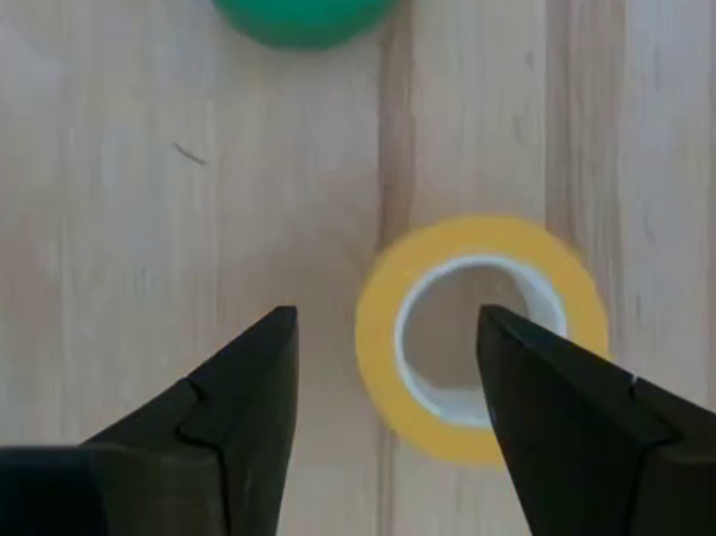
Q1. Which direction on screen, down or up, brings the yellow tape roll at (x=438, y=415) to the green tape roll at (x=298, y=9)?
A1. up

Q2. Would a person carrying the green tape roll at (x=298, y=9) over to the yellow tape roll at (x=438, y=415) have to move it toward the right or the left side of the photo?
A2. right

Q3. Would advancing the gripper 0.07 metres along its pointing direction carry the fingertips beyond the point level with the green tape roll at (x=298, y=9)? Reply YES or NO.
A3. YES

